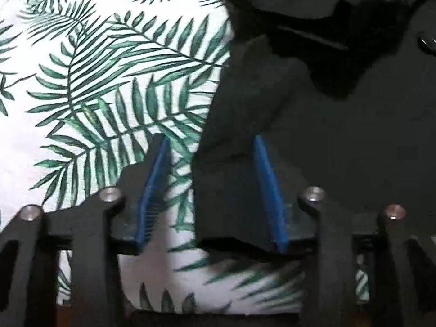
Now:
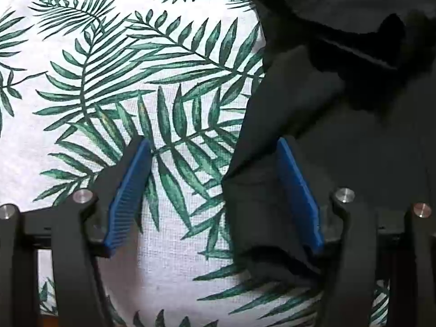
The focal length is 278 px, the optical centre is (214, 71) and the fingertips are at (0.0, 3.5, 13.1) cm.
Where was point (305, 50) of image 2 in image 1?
[265, 39]
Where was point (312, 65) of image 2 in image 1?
[273, 52]
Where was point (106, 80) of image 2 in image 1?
[90, 79]
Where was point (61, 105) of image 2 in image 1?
[50, 103]
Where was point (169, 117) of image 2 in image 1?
[142, 100]
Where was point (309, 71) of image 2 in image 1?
[271, 58]
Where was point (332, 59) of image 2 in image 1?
[293, 46]
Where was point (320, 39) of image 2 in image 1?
[279, 28]
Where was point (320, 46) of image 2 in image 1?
[279, 33]
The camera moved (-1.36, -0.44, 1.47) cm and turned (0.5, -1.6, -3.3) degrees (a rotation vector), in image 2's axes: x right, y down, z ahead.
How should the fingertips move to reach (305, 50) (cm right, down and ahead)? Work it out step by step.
In image 1: (265, 39)
Lens distortion: too large to triangulate
Depth ≈ 14.5 cm
Right of the camera ≈ 5.0 cm
Down from the camera ≈ -1.1 cm
From the fingertips = (right, down, depth) − fingertips = (5.0, -1.1, 14.5) − (0.0, 3.5, 13.1) = (5.0, -4.6, 1.4) cm
If I closed now, would that point be between the fingertips? no
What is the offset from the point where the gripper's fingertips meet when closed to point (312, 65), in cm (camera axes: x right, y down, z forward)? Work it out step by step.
In image 1: (273, 52)
Lens distortion: too large to triangulate
Depth ≈ 14.0 cm
Right of the camera ≈ 5.2 cm
Down from the camera ≈ -0.3 cm
From the fingertips = (right, down, depth) − fingertips = (5.2, -0.3, 14.0) − (0.0, 3.5, 13.1) = (5.2, -3.8, 0.9) cm
If I closed now, would that point be between the fingertips? no
